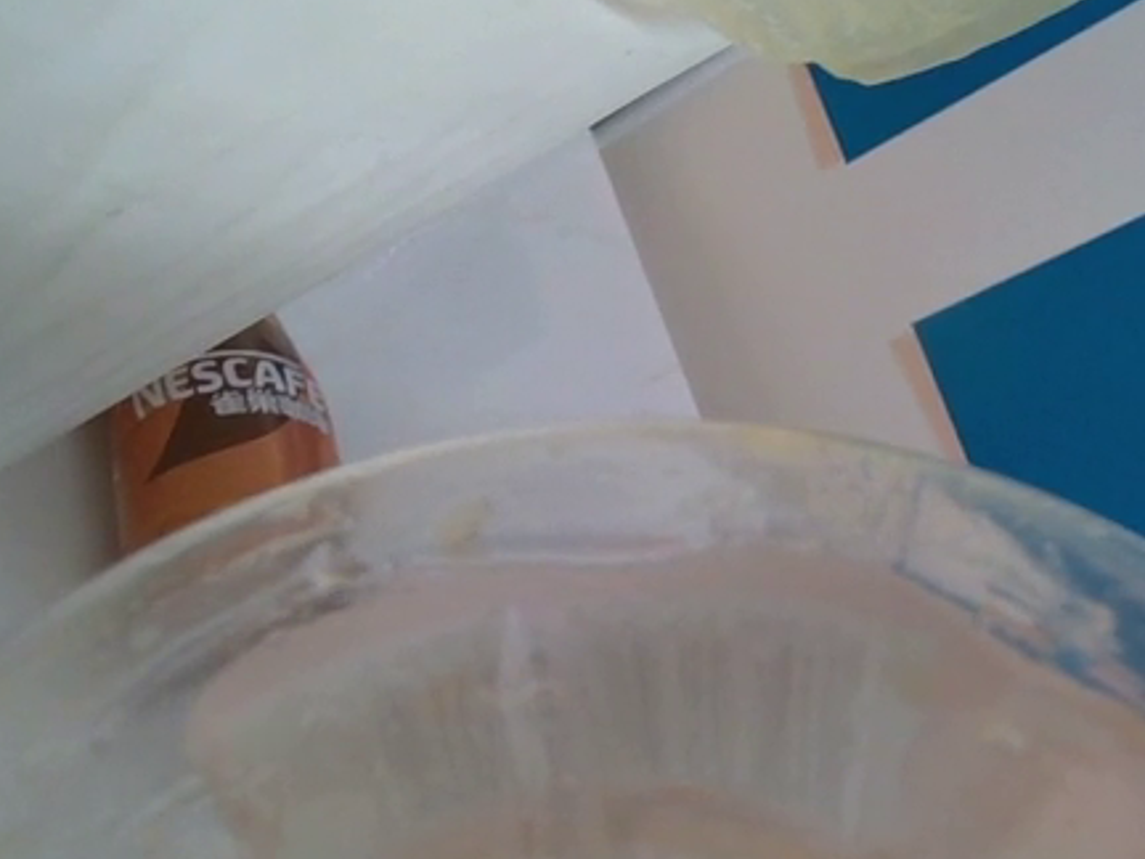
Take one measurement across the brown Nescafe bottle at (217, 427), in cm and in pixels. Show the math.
Physical size ≈ 5.5 cm
Opposite edges: (113, 472), (315, 386)
Size in pixels = sqrt((315 - 113)^2 + (472 - 386)^2) = 220 px
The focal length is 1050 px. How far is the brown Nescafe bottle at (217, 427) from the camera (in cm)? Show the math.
Depth = focal length * physical size / size in pixels = 1050 * 5.5 / 220 = 26.2 cm
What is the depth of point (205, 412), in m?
0.260
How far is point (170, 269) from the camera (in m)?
0.140
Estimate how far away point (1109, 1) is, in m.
0.577
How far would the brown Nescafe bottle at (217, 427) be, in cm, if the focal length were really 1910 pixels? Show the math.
Depth = focal length * physical size / size in pixels = 1910 * 5.5 / 220 = 47.8 cm
